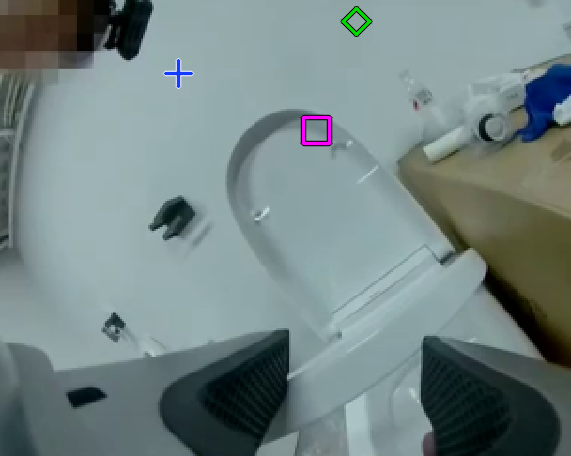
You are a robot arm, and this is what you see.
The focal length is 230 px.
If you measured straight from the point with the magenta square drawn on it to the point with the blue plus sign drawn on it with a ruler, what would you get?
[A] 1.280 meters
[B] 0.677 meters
B
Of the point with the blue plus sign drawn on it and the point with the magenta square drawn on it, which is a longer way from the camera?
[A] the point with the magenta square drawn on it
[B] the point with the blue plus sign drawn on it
B
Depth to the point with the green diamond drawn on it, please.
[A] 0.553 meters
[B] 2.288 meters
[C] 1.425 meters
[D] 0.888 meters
A
